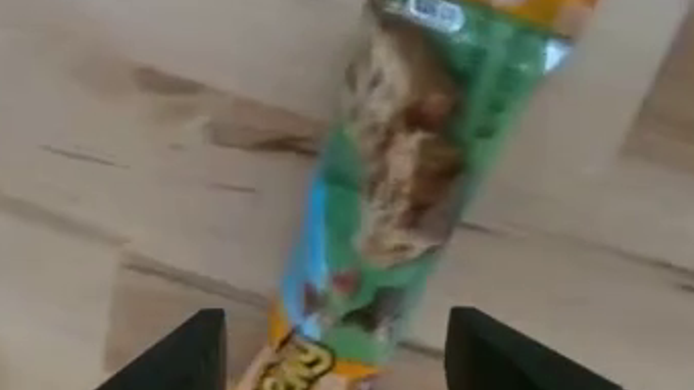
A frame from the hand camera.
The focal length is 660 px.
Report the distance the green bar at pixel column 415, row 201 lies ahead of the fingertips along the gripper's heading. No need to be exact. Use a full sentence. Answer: Counting only the direction the gripper points, the green bar at pixel column 415, row 201 is ahead of the jaw tips by 3 cm.
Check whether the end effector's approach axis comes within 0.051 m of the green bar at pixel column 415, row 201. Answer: yes
